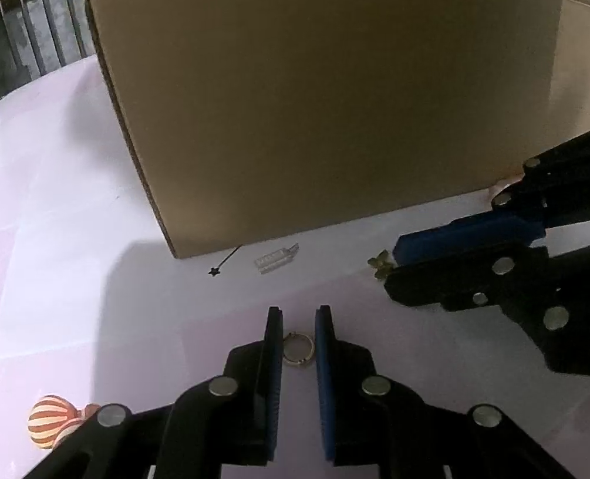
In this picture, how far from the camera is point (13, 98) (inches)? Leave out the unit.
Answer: 13.5
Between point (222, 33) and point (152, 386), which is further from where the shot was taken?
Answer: point (152, 386)
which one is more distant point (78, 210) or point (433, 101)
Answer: point (78, 210)
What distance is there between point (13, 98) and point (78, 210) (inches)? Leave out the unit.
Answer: 13.3
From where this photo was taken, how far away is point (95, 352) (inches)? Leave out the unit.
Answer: 4.9
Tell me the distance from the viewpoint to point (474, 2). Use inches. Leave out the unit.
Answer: 3.8
